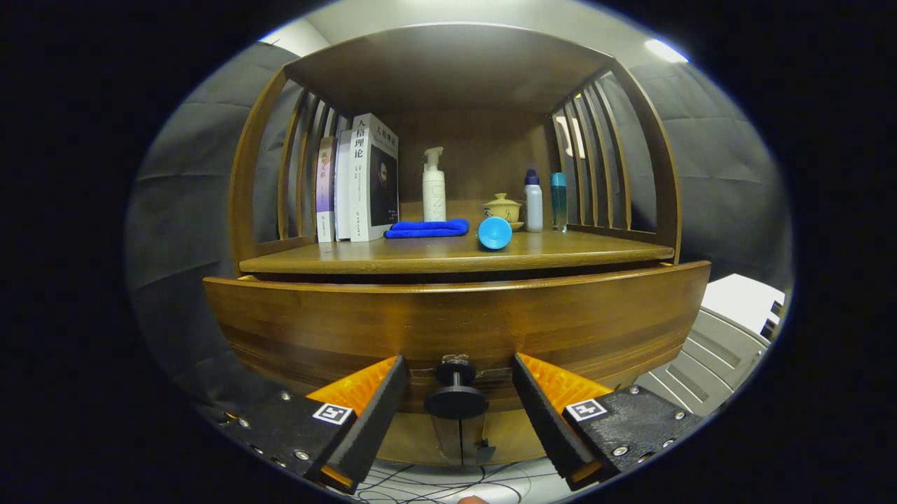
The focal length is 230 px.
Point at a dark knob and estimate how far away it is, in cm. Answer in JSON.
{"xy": [456, 403], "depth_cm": 10.5}
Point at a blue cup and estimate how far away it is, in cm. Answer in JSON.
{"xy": [493, 233], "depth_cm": 21.2}
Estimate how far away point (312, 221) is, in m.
0.377
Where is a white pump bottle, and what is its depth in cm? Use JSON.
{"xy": [434, 177], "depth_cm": 42.0}
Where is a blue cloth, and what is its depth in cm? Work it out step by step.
Pixel: (453, 228)
Opposite edges: (387, 230), (468, 227)
Span in pixels = √((468 − 387)² + (230 − 227)²) = 81 px
Physical span ≈ 14.3 cm
Distance = focal length × physical span / span in pixels = 230 × 14.3 / 81 = 40.6 cm
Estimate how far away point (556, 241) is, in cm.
28.4
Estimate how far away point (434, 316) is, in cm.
13.4
